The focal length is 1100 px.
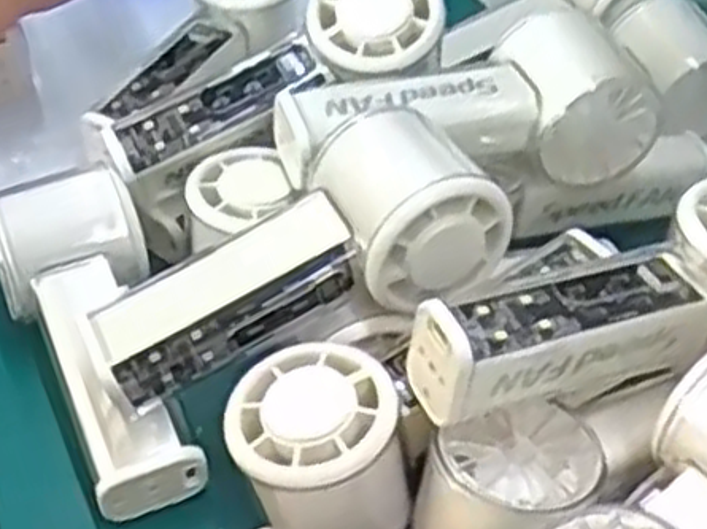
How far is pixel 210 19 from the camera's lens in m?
0.54

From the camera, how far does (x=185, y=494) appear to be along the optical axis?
15.48 inches

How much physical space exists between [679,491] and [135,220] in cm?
23.7

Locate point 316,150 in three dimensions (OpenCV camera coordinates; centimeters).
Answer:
(-1.4, -4.4, 41.7)

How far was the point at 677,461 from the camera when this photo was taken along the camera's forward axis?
1.163 ft

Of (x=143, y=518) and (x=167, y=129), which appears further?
(x=167, y=129)

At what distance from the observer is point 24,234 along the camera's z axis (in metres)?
0.45

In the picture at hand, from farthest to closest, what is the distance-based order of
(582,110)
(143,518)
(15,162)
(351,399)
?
(15,162) → (582,110) → (143,518) → (351,399)

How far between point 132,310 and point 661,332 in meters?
0.18

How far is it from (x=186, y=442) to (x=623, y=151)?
8.39 inches

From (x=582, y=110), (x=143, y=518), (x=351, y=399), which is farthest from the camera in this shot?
(x=582, y=110)

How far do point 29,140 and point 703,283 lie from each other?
0.36m

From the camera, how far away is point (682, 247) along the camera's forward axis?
0.37 m

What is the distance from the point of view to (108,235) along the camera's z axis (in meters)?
0.45

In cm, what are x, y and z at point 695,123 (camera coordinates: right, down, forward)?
(16.6, -6.9, 53.9)

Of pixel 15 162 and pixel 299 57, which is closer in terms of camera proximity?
pixel 299 57

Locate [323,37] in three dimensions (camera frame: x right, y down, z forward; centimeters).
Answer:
(-1.2, -9.3, 44.6)

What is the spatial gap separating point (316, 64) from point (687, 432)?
0.21m

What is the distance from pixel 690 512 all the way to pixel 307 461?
0.12m

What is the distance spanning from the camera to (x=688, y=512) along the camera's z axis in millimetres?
342

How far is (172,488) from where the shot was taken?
38.9 cm

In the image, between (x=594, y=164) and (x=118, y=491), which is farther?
(x=594, y=164)

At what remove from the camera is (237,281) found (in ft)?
1.27
